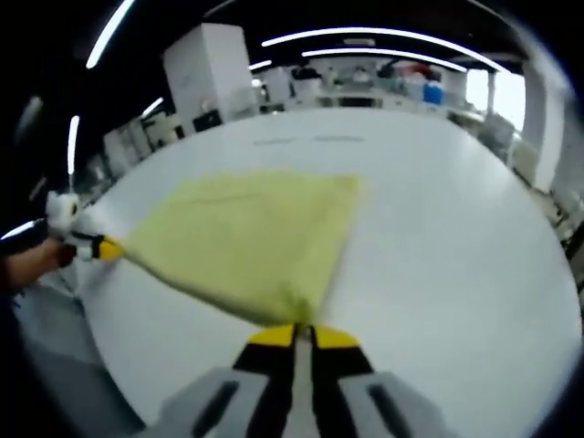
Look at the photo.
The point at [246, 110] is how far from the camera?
2492 mm.
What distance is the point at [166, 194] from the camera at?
367 mm.
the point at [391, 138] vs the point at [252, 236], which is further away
The point at [391, 138].
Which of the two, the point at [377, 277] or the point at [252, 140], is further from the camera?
The point at [252, 140].
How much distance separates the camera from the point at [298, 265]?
160 mm.
